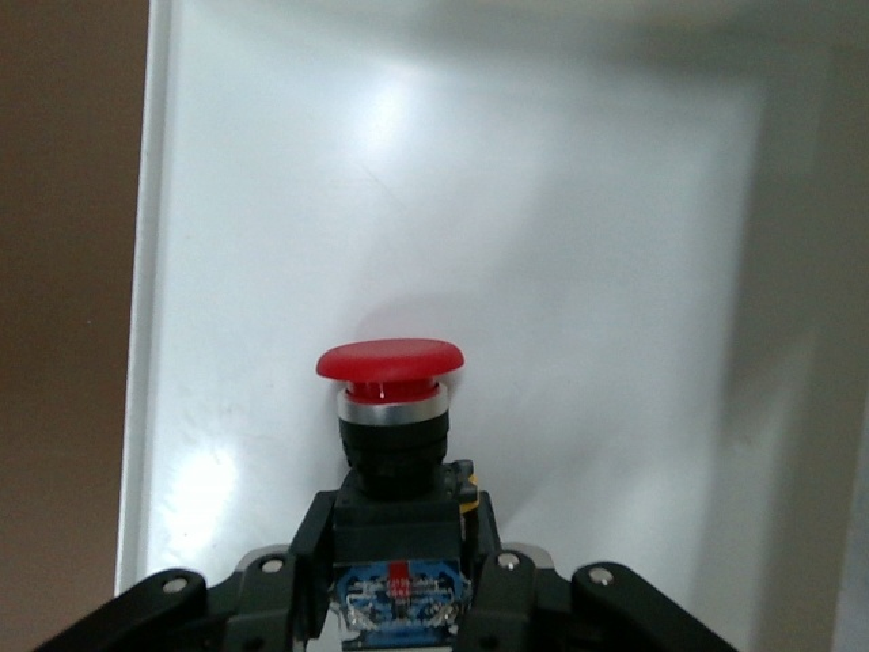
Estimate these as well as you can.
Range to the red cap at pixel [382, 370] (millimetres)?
131 millimetres from the camera.
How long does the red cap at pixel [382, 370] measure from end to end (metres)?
It comes to about 0.036 metres.
